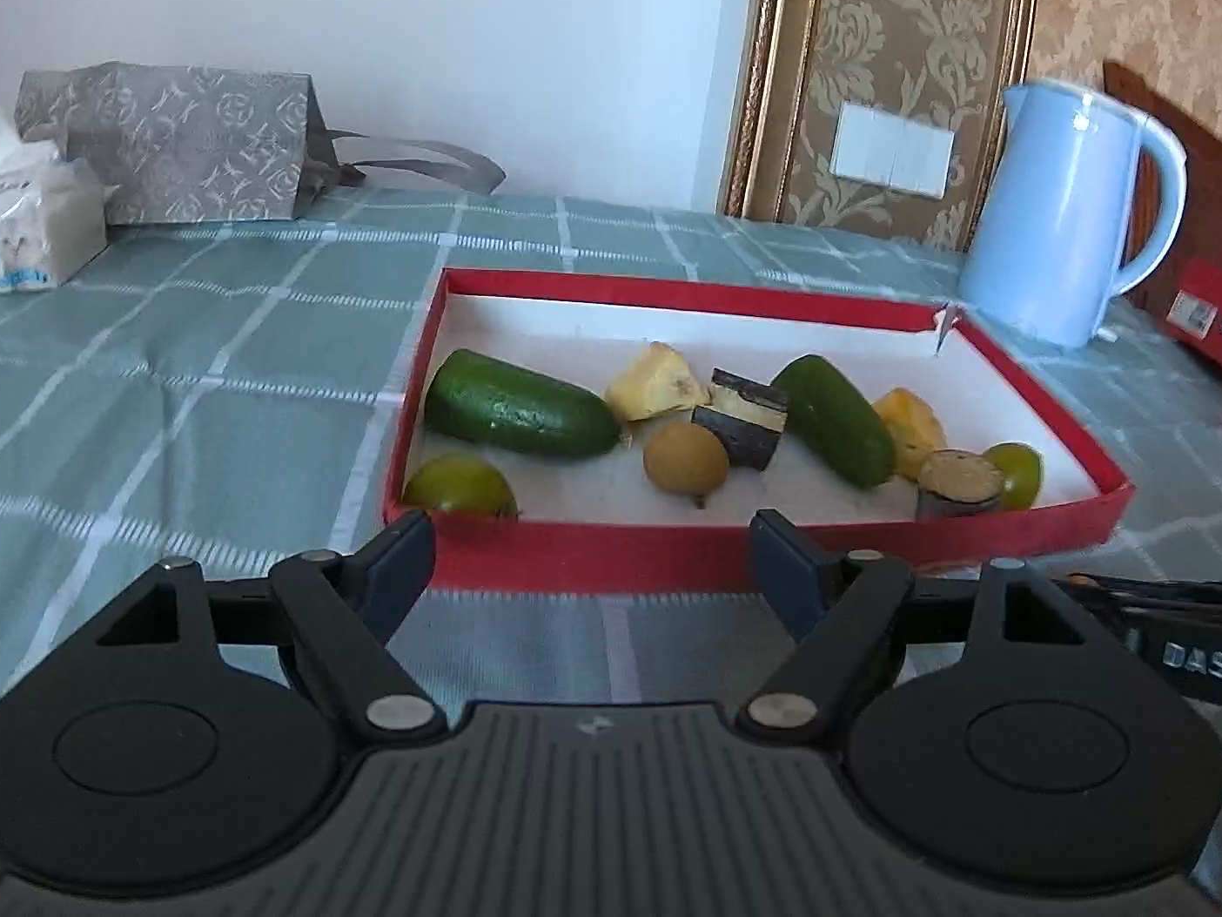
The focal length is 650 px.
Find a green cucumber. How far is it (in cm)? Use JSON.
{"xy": [517, 406], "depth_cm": 23.7}
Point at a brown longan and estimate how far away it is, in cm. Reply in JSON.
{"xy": [684, 465], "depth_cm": 23.0}
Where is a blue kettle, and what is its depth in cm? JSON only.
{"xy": [1066, 219], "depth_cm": 45.1}
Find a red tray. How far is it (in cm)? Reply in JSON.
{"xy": [687, 295], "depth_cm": 35.3}
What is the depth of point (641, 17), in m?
0.698
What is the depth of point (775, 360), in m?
0.350
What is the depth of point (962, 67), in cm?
66.8
